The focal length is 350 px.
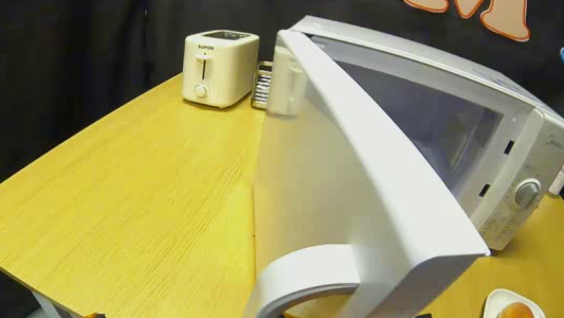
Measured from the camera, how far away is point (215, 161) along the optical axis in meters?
0.521

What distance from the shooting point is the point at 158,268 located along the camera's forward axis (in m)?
0.312

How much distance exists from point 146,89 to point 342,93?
3.005ft

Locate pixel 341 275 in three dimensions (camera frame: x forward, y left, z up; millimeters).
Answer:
(116, -24, -47)

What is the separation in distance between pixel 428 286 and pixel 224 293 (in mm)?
256

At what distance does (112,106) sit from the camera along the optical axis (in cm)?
88.5

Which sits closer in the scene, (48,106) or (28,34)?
(28,34)

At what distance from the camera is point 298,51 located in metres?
0.263

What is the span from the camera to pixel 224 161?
52.7 centimetres

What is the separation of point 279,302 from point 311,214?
76 mm

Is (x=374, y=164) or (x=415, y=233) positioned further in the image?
(x=374, y=164)

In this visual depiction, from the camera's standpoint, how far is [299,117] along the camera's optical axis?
0.766ft

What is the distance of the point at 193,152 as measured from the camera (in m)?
0.531

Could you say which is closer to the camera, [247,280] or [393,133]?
[393,133]

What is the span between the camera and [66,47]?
60.8 cm

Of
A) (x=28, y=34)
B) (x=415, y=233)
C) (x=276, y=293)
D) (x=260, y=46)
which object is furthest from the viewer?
(x=260, y=46)

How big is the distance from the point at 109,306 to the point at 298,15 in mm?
827

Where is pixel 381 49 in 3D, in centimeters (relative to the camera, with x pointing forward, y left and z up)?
(35.9, -12.0, 14.0)

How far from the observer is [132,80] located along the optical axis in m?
0.904

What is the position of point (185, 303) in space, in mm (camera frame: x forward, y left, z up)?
(283, 85, -156)

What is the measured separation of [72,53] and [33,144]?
263 mm

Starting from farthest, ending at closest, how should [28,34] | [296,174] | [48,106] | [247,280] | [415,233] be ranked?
[48,106] → [28,34] → [247,280] → [296,174] → [415,233]

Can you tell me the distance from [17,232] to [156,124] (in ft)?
1.168
